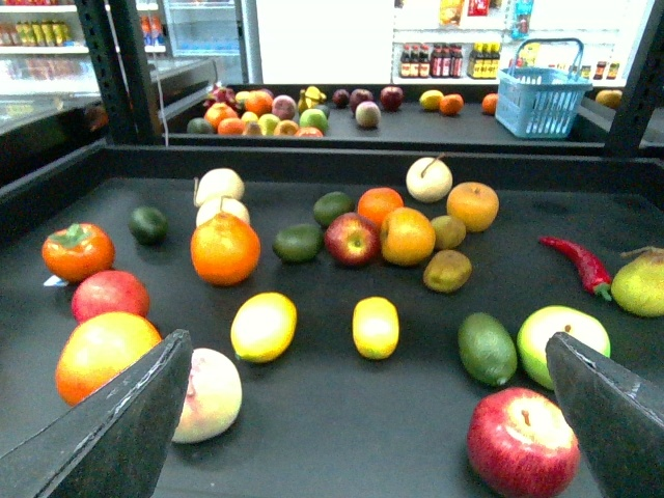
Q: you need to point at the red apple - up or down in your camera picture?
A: down
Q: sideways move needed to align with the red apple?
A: 13.7 cm to the right
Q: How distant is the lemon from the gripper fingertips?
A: about 38.4 cm
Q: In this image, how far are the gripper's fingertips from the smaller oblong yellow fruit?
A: about 38.2 cm
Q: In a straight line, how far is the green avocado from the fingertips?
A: about 38.5 cm
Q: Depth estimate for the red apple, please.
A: about 31.2 cm
